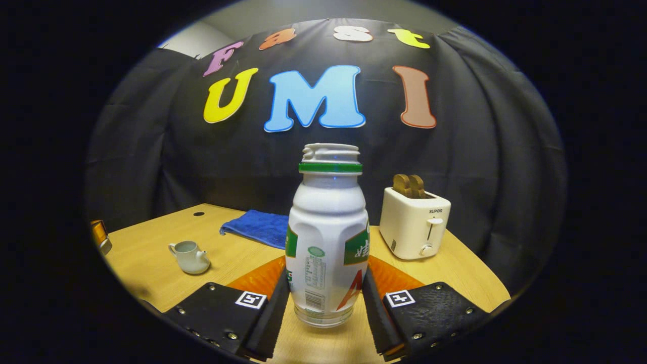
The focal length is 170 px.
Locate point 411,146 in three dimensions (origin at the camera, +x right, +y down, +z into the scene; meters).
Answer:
(0.309, -0.159, 0.495)

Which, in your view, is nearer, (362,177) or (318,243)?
(318,243)

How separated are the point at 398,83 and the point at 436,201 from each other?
0.51 meters

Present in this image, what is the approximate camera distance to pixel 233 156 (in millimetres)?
586

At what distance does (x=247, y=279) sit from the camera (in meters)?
0.08

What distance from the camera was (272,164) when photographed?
570 mm

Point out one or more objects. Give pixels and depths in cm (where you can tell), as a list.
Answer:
- uncapped bottle [327,237]: 7.9 cm
- light wooden worktop [151,242]
- white toaster [414,227]: 29.8 cm
- teapot [189,257]

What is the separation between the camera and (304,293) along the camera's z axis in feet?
0.30

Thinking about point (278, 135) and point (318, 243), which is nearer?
point (318, 243)

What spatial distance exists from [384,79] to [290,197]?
63.5 centimetres

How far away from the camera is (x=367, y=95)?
18.51 inches

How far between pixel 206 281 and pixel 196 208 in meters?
0.64

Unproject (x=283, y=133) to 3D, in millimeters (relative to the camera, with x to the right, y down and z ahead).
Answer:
(-144, -213, 534)

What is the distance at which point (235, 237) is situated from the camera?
1.390 ft

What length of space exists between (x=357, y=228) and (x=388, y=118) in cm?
53.4

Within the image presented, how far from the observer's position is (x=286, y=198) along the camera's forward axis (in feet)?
1.96

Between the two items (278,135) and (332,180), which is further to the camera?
(278,135)

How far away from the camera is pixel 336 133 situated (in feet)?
1.67
